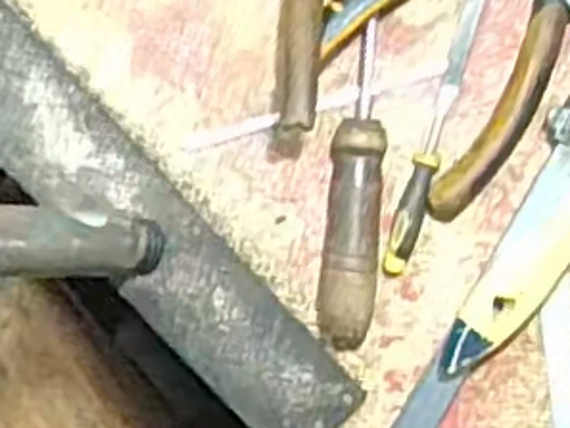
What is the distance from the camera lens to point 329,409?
418 mm

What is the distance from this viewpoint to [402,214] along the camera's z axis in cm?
41.3

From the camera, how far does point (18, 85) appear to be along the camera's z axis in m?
0.41

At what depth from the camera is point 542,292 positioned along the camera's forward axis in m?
0.40

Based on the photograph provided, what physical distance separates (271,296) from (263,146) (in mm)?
58

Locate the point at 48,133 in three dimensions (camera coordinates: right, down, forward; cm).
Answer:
(-8.8, -3.0, 41.3)

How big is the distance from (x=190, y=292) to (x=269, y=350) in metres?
0.04

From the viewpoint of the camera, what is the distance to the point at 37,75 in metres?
0.41

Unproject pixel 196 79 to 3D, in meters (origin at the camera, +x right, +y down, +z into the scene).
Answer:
(-0.034, -0.052, 0.420)

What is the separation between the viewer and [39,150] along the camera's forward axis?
41.3 cm

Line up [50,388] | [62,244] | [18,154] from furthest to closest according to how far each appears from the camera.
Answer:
1. [50,388]
2. [18,154]
3. [62,244]

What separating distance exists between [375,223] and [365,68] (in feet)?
0.20

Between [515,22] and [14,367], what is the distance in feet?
1.20

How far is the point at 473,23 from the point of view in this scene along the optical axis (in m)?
0.42

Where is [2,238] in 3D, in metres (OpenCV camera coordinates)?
(-0.086, 0.008, 0.343)

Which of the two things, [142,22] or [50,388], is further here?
[50,388]

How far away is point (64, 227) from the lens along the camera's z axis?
36.4 cm

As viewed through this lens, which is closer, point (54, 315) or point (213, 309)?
point (213, 309)

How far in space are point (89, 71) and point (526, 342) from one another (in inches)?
7.87

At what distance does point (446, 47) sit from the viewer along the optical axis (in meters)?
0.42

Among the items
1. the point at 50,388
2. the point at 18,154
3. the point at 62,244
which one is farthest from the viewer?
the point at 50,388

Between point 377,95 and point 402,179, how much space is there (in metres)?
0.04
